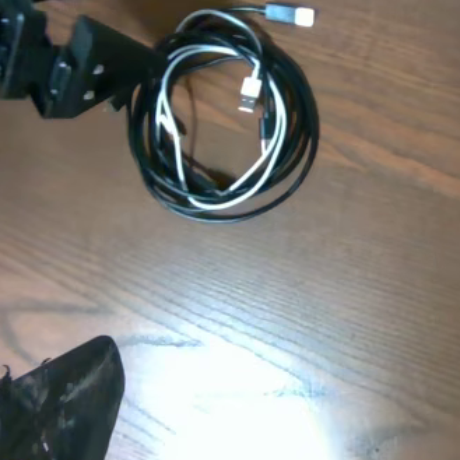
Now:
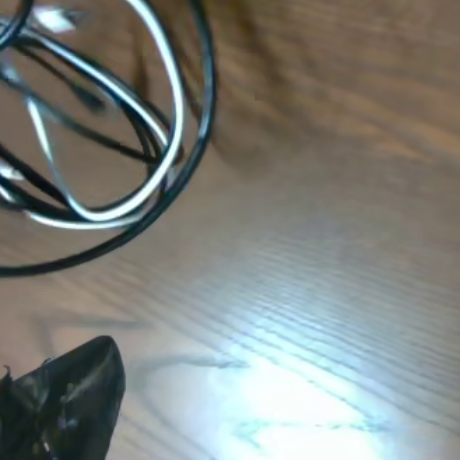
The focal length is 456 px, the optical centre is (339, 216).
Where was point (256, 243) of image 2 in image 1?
[213, 236]
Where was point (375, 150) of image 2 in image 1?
[318, 158]
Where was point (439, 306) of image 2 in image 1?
[369, 289]
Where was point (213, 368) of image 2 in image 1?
[170, 347]
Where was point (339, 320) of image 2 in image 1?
[284, 302]
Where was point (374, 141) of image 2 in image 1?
[317, 151]
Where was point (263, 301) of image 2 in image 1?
[218, 286]
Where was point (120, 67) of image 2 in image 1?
hidden
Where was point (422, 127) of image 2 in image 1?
[358, 141]
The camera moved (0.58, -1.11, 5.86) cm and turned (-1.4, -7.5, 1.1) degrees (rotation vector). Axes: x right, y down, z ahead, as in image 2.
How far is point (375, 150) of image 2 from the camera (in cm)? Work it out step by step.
Match in image 1: (318, 158)
Lens distortion: small
With the camera's turn undone = (318, 158) rotated by (1.4, 7.5, -1.1) degrees = (377, 146)
Parallax in y = 146 - 150 = -4 px, too small to triangulate
Depth by eye ≈ 31.8 cm
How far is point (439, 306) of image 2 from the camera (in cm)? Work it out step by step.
Match in image 1: (369, 289)
Lens distortion: small
With the camera's turn undone = (369, 289) rotated by (1.4, 7.5, -1.1) degrees = (431, 278)
Parallax in y = 278 - 306 = -28 px
Pixels from centre = 278 - 216 = 62 px
Depth = (focal length · move down - pixels from centre · move ahead) / parallax = (456 · (-1.11) - 62 · 5.86) / (-28) = (-506.16 - 363.32) / (-28) = -869.48 / (-28) = 31.1 cm
